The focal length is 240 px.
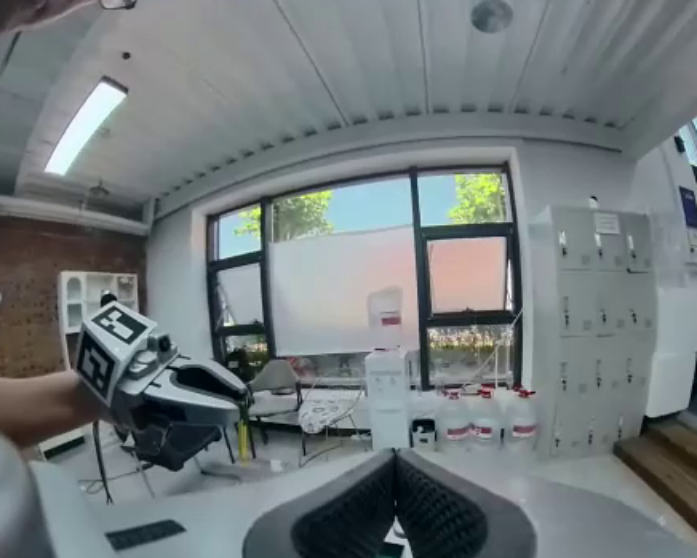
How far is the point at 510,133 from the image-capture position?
75.11 inches

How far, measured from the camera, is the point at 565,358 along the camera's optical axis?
121.0 cm

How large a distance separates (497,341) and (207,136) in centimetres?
366.2

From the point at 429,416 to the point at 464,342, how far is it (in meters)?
0.838

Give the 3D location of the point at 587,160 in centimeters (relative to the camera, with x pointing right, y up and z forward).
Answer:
(234.3, 137.8, 169.6)

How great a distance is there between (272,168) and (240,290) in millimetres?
1532

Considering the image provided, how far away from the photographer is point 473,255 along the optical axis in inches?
90.00

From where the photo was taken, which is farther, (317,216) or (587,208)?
(317,216)

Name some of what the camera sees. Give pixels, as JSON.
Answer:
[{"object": "yellow utility knife", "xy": [243, 437]}]

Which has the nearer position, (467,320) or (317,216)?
(467,320)

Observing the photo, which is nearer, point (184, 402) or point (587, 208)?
point (184, 402)

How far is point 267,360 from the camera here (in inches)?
114.05

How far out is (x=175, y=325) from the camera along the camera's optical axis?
10.109ft

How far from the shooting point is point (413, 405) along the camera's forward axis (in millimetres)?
1938

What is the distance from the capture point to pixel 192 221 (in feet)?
10.329

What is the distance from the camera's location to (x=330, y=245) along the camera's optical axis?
2.772 metres

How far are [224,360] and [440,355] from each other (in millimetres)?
2795

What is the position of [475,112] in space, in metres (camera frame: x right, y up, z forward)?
(1.152, 1.700, 2.005)
